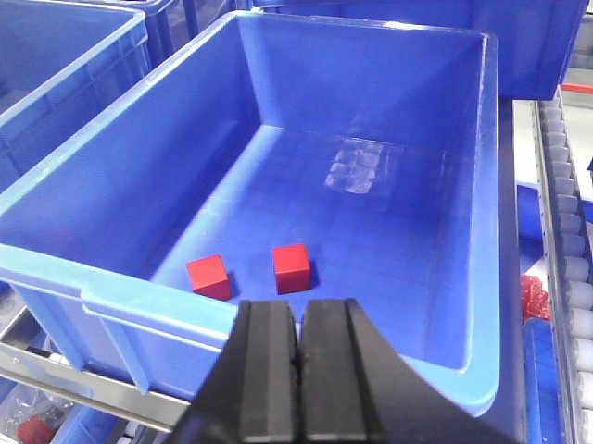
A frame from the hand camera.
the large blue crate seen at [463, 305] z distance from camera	10.8 inches
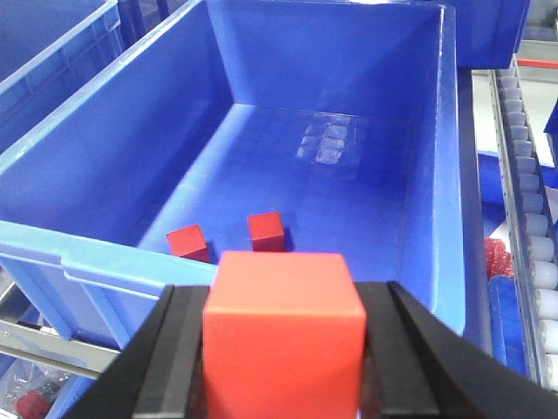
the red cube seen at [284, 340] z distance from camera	3.4 inches
